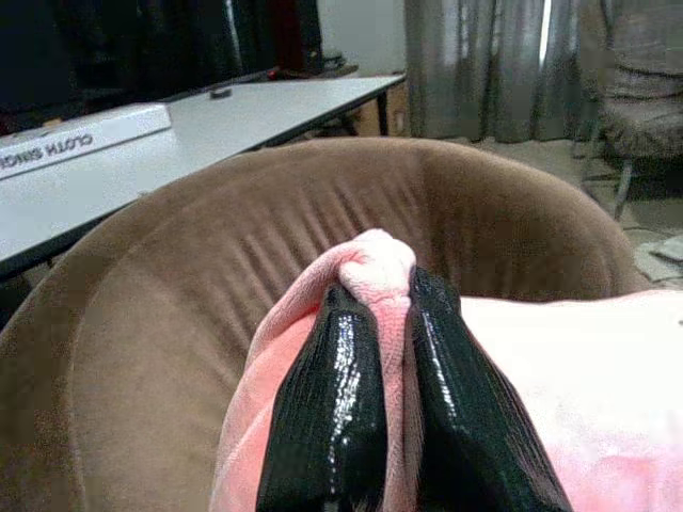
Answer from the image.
Which object has the greater depth, the spot at (x=151, y=477) or the spot at (x=340, y=292)?
A. the spot at (x=151, y=477) B. the spot at (x=340, y=292)
A

From the camera's point of view, is the spot at (x=157, y=385) more than 1000 mm away?
A. Yes B. No
B

Check if the spot at (x=572, y=203) is closer to camera than the spot at (x=157, y=261).
A. No B. Yes
A

Farther one, the spot at (x=318, y=318) or the spot at (x=523, y=185)?
A. the spot at (x=523, y=185) B. the spot at (x=318, y=318)
A

How far does the spot at (x=572, y=203) sit from the spot at (x=151, y=477)?
A. 1213 mm B. 639 mm
B

The spot at (x=340, y=292) from the spot at (x=523, y=185), distance?
A. 1064 mm B. 650 mm C. 398 mm
B

